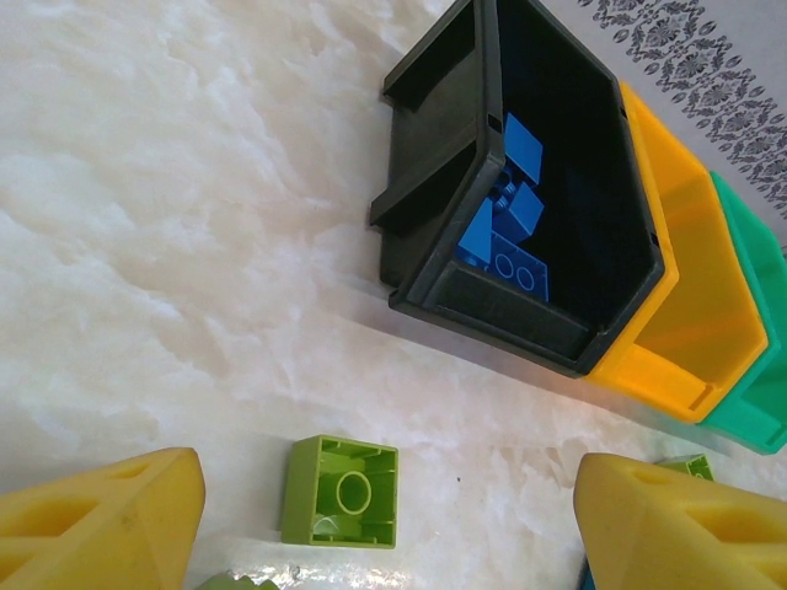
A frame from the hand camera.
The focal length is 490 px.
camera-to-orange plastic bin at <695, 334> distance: 12.3 inches
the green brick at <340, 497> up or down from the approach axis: down
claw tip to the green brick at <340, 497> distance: 2.9 inches
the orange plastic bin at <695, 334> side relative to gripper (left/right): right
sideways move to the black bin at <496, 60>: right: 1.7 inches
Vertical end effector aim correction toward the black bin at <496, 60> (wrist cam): up
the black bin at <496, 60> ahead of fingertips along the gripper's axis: 5.8 inches
